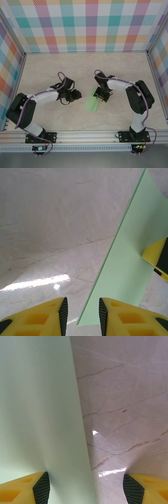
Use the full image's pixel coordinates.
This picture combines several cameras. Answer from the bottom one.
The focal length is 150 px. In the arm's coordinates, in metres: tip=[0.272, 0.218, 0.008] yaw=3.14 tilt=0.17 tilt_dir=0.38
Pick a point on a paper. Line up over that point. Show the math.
Paper: at (21, 405)
Where the gripper would land: (87, 479)
Offset right in the image ~ -0.031 m
Offset up in the image ~ 0.048 m
Image right, in the arm's axes = (cos(yaw), sin(yaw)) = (cos(3.14), sin(3.14)) = (-1.000, 0.002)
Image up, in the arm's axes = (-sin(yaw), cos(yaw)) = (-0.002, -1.000)
Move = offset right * image right + offset up * image up = -0.031 * (-1.000, 0.002) + 0.048 * (-0.002, -1.000) = (0.031, -0.048) m
Goal = tip + move = (0.272, 0.218) + (0.031, -0.048) = (0.303, 0.170) m
Length of the move = sqrt(0.031**2 + (-0.048)**2) = 0.057 m
Lined up already (within 0.02 m)? 0.057 >= 0.02, so no
